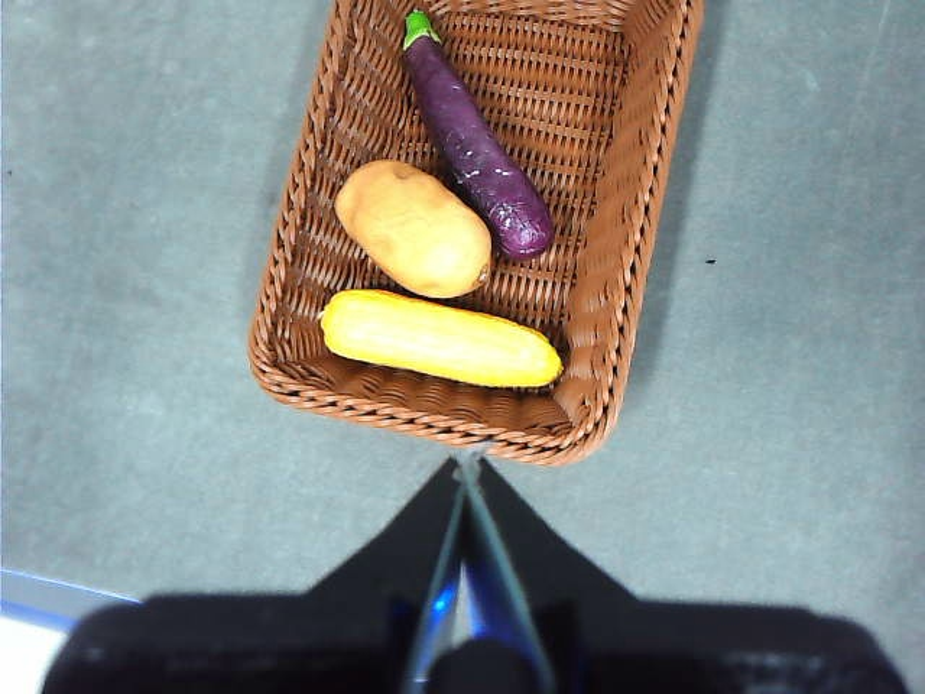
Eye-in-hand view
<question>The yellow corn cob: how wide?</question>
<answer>4 centimetres wide.</answer>
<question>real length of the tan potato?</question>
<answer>It's about 9 centimetres long.</answer>
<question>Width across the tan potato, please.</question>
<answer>About 5 centimetres across.</answer>
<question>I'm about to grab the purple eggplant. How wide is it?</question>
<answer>3 centimetres wide.</answer>
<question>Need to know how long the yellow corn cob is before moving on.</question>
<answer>I'd guess 13 centimetres.</answer>
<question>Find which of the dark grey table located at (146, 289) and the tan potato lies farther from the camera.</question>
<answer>Probably the dark grey table.</answer>
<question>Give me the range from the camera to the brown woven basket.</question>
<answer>Maybe 33 centimetres.</answer>
